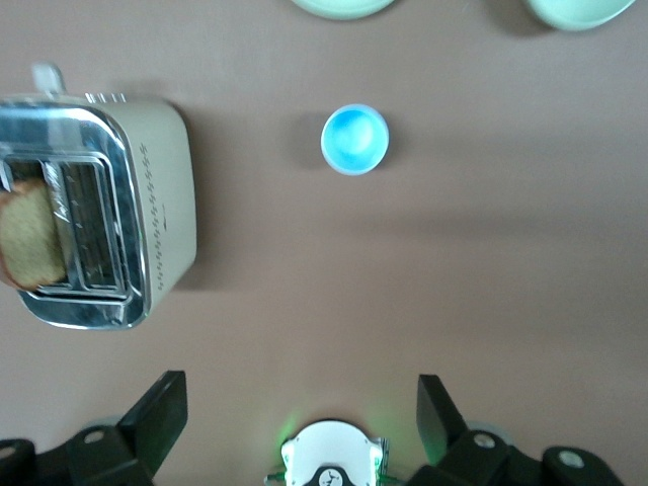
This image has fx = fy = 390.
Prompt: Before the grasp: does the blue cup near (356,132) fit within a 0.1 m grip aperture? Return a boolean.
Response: True

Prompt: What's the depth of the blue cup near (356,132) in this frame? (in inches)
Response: The camera is 19.6 in from the blue cup near (356,132).

